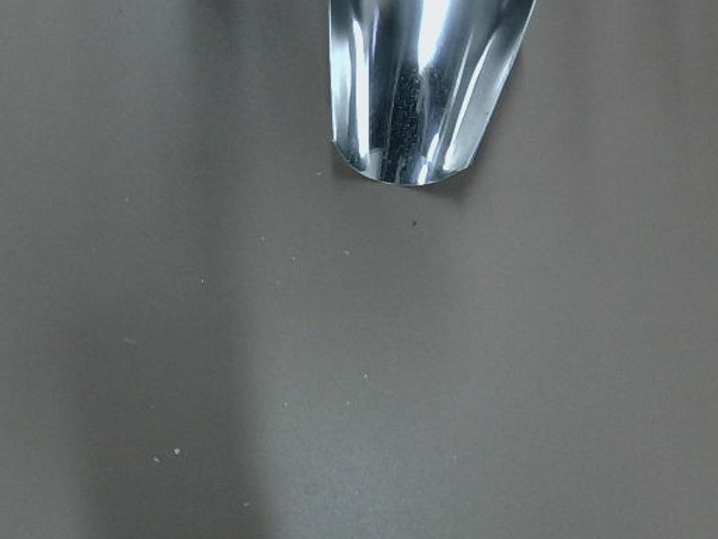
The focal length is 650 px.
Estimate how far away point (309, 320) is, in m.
0.333
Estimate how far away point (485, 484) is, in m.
0.333
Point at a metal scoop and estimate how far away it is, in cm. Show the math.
Pixel: (434, 31)
Edge pixels: (330, 42), (522, 42)
Apparent span = 522 - 330 = 192 px
Real span ≈ 9.3 cm
Distance = focal length * real span / apparent span = 650 * 9.3 / 192 = 31.5 cm
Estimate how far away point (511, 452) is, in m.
0.333
